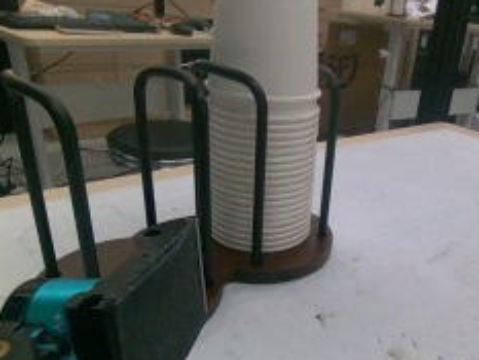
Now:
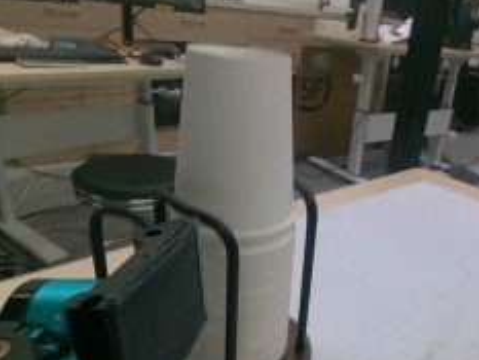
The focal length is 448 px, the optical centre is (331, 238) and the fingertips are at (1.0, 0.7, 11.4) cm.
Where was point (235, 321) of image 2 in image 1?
[262, 190]
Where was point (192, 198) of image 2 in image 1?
[225, 59]
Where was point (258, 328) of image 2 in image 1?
[283, 199]
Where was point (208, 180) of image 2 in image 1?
[241, 44]
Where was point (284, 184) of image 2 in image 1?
[309, 56]
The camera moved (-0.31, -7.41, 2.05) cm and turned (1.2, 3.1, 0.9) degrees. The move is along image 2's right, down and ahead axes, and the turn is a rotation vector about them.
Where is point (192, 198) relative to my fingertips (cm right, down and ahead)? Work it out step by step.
Same point in image 1: (225, 59)
Lens distortion: small
With the camera's turn undone = (225, 59) rotated by (-1.2, -3.1, -0.9) degrees = (197, 69)
Parallax in y = 69 - 198 = -129 px
Pixels from centre = 69 - 238 = -169 px
Depth = (focal length · move down - pixels from centre · move ahead) / parallax = (448 · (-7.41) - (-169) · 2.05) / (-129) = (-3319.68 - (-346.45)) / (-129) = -2973.23 / (-129) = 23.0 cm
Right of the camera = (x - centre x) · depth / focal length = (192 - 331) · 23.0 / 448 = -7.1 cm
Down from the camera = (y - centre y) · depth / focal length = (198 - 238) · 23.0 / 448 = -2.1 cm
From the fingertips = (right, down, depth) - fingertips = (-7.1, -2.1, 23.0) - (1.0, 0.7, 11.4) = (-8.1, -2.8, 11.6) cm
Would the fingertips close on that exact spot? no
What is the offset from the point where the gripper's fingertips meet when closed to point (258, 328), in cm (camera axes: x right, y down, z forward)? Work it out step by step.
Same point in image 1: (283, 199)
Lens distortion: small
With the camera's turn undone = (283, 199) rotated by (-1.2, -3.1, -0.9) degrees = (258, 209)
Parallax in y = 209 - 328 = -119 px
Pixels from centre = 209 - 238 = -29 px
Depth = (focal length · move down - pixels from centre · move ahead) / parallax = (448 · (-7.41) - (-29) · 2.05) / (-119) = (-3319.68 - (-59.45)) / (-119) = -3260.23 / (-119) = 27.4 cm
Right of the camera = (x - centre x) · depth / focal length = (258 - 331) · 27.4 / 448 = -4.5 cm
Down from the camera = (y - centre y) · depth / focal length = (328 - 238) · 27.4 / 448 = 5.5 cm
From the fingertips = (right, down, depth) - fingertips = (-4.5, 5.5, 27.4) - (1.0, 0.7, 11.4) = (-5.5, 4.8, 16.0) cm
Would the fingertips close on that exact spot? no
